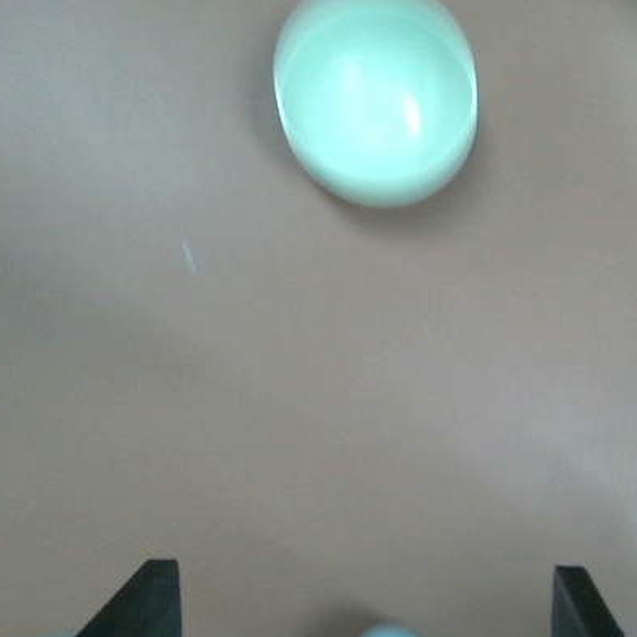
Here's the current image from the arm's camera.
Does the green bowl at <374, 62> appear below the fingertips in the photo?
no
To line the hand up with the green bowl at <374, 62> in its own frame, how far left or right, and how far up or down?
14 millimeters to the left, 251 millimeters up
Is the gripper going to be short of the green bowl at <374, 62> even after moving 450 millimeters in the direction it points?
no
